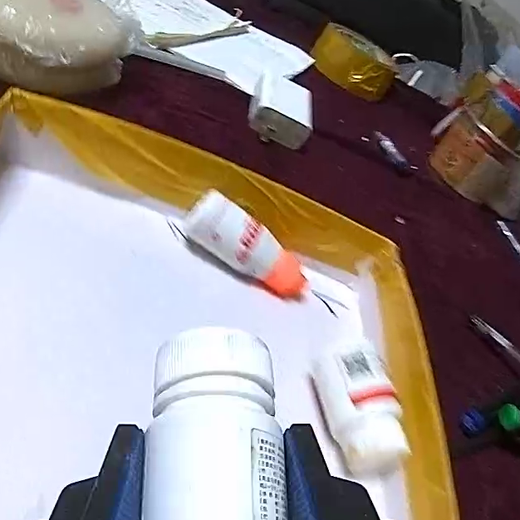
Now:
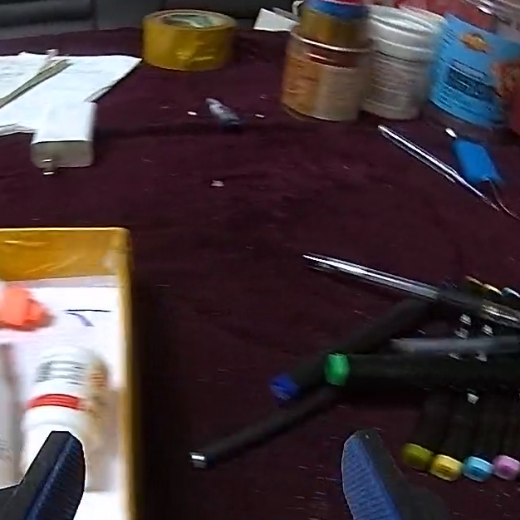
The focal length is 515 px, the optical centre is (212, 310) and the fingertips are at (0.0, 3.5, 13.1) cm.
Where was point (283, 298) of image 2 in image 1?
[452, 343]
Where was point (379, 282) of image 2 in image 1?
[512, 355]
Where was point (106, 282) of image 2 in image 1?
[349, 280]
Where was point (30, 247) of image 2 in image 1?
[306, 221]
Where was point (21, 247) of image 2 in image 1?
[298, 216]
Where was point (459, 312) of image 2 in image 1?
out of view
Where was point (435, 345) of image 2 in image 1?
out of view
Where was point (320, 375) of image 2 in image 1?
[493, 418]
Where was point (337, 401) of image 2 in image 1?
[494, 442]
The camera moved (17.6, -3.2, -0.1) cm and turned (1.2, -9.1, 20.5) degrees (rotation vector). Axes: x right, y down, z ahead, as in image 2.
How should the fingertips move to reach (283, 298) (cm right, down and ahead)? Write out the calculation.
In image 1: (452, 343)
Lens distortion: too large to triangulate
Estimated depth ~ 30.2 cm
Right of the camera = (x - centre x) * depth / focal length = (283 - 212) * 30.2 / 515 = 4.2 cm
Down from the camera = (y - centre y) * depth / focal length = (298 - 310) * 30.2 / 515 = -0.7 cm
Offset = (right, down, depth) - fingertips = (4.2, -0.7, 30.2) - (0.0, 3.5, 13.1) = (4.2, -4.2, 17.1) cm
Is that point where the fingertips would close? no
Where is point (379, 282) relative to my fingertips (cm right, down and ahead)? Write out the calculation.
In image 1: (512, 355)
Lens distortion: too large to triangulate
Estimated depth ~ 30.7 cm
Right of the camera ~ 10.4 cm
Down from the camera ~ -1.8 cm
Offset = (right, down, depth) - fingertips = (10.4, -1.8, 30.7) - (0.0, 3.5, 13.1) = (10.4, -5.3, 17.6) cm
Is that point where the fingertips would close? no
